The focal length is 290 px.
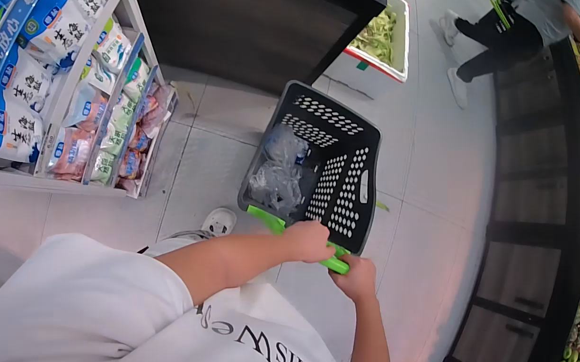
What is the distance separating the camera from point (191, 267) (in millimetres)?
241

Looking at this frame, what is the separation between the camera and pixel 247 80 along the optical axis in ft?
4.69

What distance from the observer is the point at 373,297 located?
0.50 m

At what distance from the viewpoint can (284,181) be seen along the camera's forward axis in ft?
3.39

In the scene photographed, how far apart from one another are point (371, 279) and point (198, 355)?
17.47 inches

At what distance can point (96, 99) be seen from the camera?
23.09 inches

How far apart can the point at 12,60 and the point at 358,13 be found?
81.8 centimetres

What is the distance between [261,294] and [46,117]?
0.54 metres

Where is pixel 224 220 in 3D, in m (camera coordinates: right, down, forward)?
(-0.282, 0.173, 1.229)

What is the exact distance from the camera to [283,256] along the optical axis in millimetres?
426

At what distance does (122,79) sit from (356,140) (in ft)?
2.70

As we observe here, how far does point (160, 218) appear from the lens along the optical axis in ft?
4.00

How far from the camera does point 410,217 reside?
1601mm

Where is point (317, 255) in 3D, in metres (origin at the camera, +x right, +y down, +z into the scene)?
(0.051, 0.129, 0.497)

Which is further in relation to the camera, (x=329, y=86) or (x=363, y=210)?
(x=329, y=86)

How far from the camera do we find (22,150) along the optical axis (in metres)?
0.34

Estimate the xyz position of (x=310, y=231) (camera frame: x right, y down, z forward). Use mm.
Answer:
(37, 88, 510)

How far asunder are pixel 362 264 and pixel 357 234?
0.33 meters

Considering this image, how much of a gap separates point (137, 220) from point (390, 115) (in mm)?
1468
